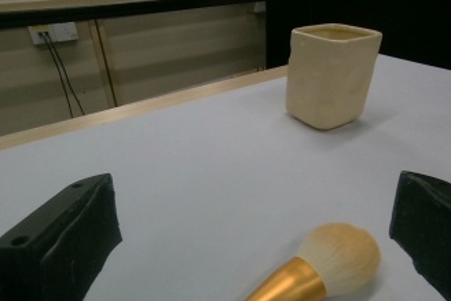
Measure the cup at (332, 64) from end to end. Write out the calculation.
Actual size ≈ 13.6 cm
Endpoints: (323, 128), (338, 24)
Size in pixels = √((338 - 323)² + (128 - 24)²) = 105 px
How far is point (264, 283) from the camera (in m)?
0.18
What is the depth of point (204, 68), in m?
1.66
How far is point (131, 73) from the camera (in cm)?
147.8
